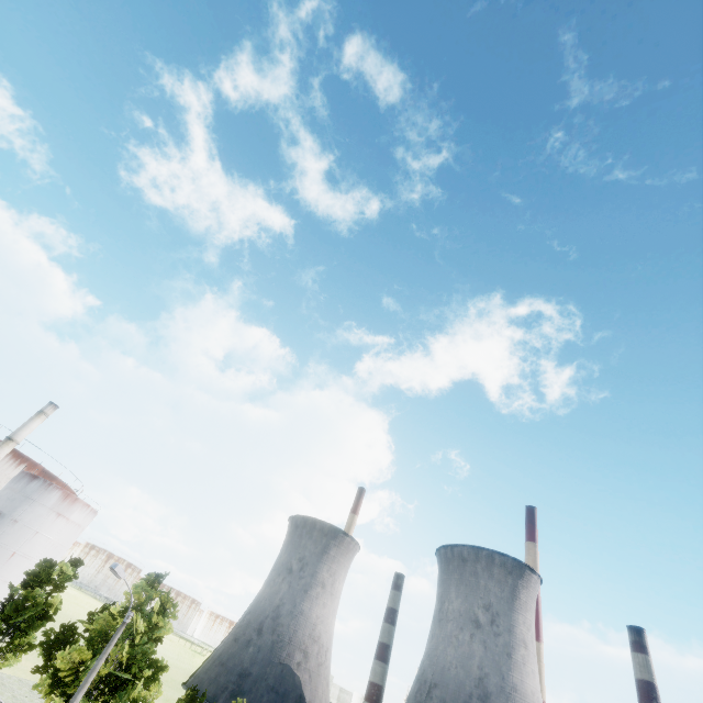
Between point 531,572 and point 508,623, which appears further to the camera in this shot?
point 531,572

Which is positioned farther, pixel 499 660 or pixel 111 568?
pixel 499 660

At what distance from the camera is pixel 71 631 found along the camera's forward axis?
23391mm

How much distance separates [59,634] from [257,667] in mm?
78772

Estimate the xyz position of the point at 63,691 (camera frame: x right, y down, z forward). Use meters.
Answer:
(-14.53, 17.14, 17.72)

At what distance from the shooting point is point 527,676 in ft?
222

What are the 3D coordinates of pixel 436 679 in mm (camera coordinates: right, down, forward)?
(16529, 63664, 68250)

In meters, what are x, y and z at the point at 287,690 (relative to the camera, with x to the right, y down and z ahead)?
(-14.20, 74.90, 77.69)

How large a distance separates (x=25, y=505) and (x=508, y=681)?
8639 centimetres

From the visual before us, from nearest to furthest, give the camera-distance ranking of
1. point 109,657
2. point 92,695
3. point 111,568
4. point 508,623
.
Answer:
point 111,568, point 92,695, point 109,657, point 508,623

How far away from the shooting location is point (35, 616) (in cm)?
2639

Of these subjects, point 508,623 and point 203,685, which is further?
point 203,685

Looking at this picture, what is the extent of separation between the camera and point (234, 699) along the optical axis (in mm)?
74250

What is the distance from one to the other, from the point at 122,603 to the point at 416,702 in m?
74.5

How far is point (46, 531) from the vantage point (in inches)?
1969

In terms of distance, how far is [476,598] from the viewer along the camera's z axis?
76.0 m

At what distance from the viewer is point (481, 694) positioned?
209ft

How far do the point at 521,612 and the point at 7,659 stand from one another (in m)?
85.4

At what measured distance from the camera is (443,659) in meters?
70.4

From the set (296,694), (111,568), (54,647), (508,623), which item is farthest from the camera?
(296,694)

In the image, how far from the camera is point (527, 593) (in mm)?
77812

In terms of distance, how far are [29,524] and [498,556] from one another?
87.1 meters

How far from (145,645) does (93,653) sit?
246 centimetres
